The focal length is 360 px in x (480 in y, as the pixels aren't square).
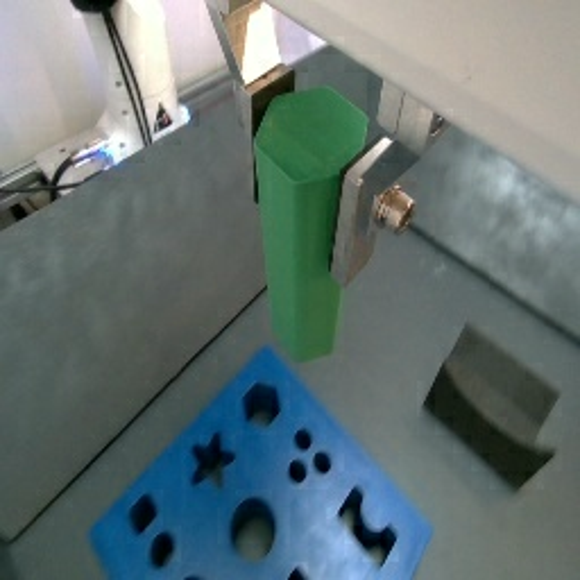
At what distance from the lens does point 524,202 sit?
54.6 cm

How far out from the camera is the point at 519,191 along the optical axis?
1.802ft

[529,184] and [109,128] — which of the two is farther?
[109,128]

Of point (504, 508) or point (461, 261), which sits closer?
point (504, 508)

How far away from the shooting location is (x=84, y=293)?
15.69 inches

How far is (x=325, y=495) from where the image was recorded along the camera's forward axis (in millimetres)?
346

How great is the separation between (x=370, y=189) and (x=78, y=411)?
40.1cm

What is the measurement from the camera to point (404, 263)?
587 mm

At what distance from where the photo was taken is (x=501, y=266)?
555 millimetres

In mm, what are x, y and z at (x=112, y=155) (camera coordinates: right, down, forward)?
(-299, -180, 615)

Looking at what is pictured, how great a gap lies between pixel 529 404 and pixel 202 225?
45.5cm

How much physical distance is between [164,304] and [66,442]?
0.157m

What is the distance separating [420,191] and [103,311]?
0.520 m

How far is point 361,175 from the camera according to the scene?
0.111 metres

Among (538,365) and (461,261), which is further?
(461,261)

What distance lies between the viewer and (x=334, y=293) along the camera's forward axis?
0.556 feet

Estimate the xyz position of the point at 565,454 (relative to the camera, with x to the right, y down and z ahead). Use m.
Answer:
(0.341, 0.147, 0.425)
